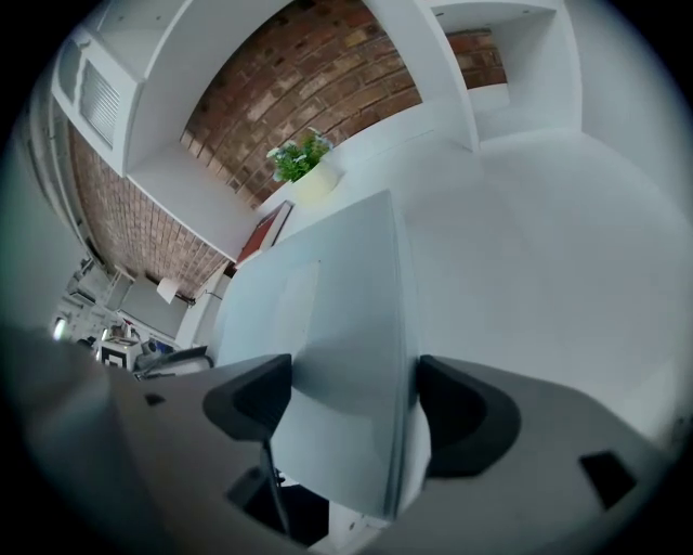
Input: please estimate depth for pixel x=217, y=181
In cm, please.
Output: It's 45.7 centimetres away.
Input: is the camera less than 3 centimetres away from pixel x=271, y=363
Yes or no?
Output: no
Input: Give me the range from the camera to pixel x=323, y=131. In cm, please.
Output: The depth is 42.1 centimetres.
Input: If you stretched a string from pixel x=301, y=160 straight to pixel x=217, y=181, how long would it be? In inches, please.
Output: I'd say 15.3 inches.
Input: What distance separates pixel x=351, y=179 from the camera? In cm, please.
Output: Estimated at 40.4 centimetres.
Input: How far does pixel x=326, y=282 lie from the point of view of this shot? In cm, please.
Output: Roughly 11.6 centimetres from the viewpoint.
